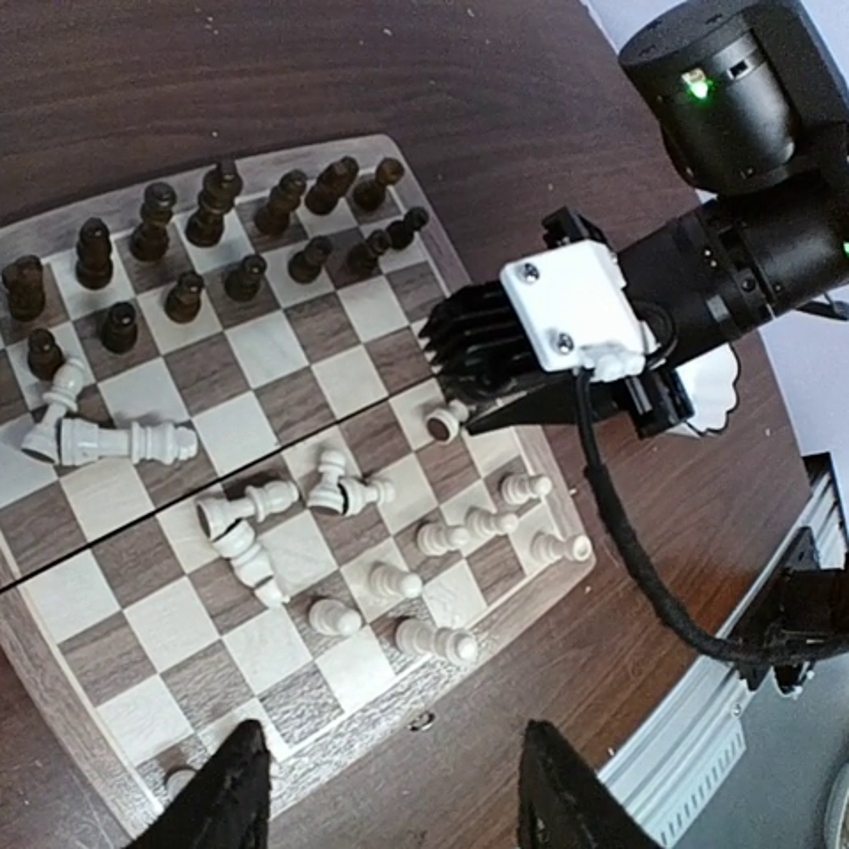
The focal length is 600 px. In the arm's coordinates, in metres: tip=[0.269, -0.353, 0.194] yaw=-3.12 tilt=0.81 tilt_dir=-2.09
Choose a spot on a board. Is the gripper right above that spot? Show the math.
Board: pixel (133, 635)
Going straight down, the gripper lands at: (216, 652)
Gap right in the picture ≈ -0.035 m
Gap up in the picture ≈ 0.006 m
Picture right, in the arm's axes = (cos(yaw), sin(yaw)) = (cos(-3.12), sin(-3.12)) = (-1.000, -0.022)
Picture up, in the arm's axes = (-sin(yaw), cos(yaw)) = (0.022, -1.000)
Move = gap right × picture right + gap up × picture up = -0.035 × (-1.000, -0.022) + 0.006 × (0.022, -1.000) = (0.035, -0.005) m
New position = tip + move = (0.269, -0.353) + (0.035, -0.005) = (0.304, -0.358) m
Length of the move = √(0.035² + (-0.005)²) = 0.035 m
Lined up (within 0.02 m)? 0.035 ≥ 0.02, so no
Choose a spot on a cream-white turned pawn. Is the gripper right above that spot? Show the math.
Cream-white turned pawn: pixel (519, 487)
Going straight down, the gripper lands at: (216, 652)
Gap right in the picture ≈ 0.150 m
Gap up in the picture ≈ 0.081 m
Picture right, in the arm's axes = (cos(yaw), sin(yaw)) = (cos(-3.12), sin(-3.12)) = (-1.000, -0.022)
Picture up, in the arm's axes = (-sin(yaw), cos(yaw)) = (0.022, -1.000)
Move = gap right × picture right + gap up × picture up = 0.150 × (-1.000, -0.022) + 0.081 × (0.022, -1.000) = (-0.148, -0.084) m
New position = tip + move = (0.269, -0.353) + (-0.148, -0.084) = (0.121, -0.437) m
Length of the move = √((-0.148)² + (-0.084)²) = 0.170 m
Lined up (within 0.02 m)? 0.170 ≥ 0.02, so no
